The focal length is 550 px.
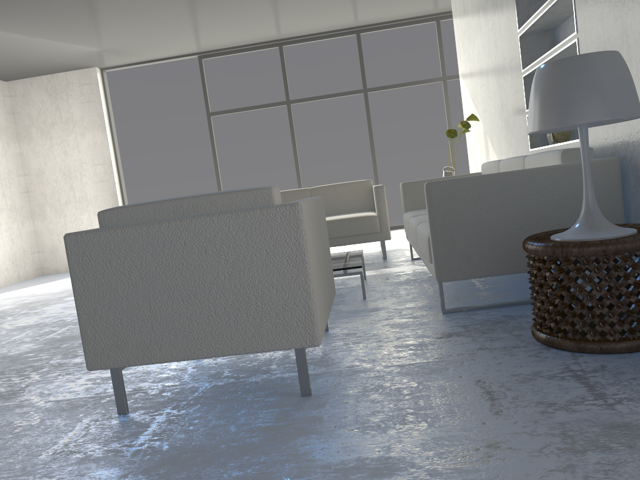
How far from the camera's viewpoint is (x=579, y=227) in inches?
73.0

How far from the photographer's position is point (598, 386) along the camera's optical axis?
149 cm

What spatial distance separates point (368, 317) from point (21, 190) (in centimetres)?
606

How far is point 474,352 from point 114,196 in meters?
6.08

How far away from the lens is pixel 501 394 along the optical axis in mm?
1524

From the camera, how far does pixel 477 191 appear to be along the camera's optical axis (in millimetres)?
2353

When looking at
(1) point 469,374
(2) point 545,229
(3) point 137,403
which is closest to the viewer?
(1) point 469,374

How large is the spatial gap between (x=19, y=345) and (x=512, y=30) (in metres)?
3.57

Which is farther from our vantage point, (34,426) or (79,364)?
(79,364)

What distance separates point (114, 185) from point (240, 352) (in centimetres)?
592

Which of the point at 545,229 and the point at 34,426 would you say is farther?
the point at 545,229

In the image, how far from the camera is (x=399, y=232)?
21.2 ft

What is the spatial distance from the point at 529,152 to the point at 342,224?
1.50 m

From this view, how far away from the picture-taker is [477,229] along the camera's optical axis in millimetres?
2370

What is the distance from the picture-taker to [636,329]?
66.9 inches

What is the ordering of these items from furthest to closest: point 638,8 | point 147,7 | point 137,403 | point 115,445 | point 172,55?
point 172,55
point 147,7
point 638,8
point 137,403
point 115,445

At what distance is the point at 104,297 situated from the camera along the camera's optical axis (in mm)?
1708

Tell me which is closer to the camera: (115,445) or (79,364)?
(115,445)

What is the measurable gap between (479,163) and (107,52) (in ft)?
14.2

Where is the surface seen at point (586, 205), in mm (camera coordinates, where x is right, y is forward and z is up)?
(893, 1857, 116)

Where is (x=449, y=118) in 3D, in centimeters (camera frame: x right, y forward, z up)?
(158, 674, 148)

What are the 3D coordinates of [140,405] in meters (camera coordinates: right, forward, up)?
(-0.59, 1.83, -0.54)

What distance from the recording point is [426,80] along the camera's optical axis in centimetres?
672
